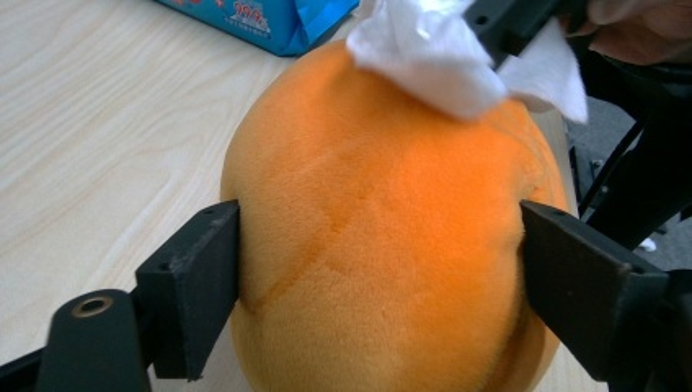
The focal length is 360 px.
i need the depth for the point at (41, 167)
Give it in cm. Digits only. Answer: 17.3
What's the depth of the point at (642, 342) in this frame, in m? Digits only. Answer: 0.063
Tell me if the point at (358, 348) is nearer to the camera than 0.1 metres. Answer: Yes
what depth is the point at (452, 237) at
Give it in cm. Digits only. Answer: 7.4
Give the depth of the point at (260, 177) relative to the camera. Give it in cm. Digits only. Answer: 8.6
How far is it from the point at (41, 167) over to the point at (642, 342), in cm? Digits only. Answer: 23.4
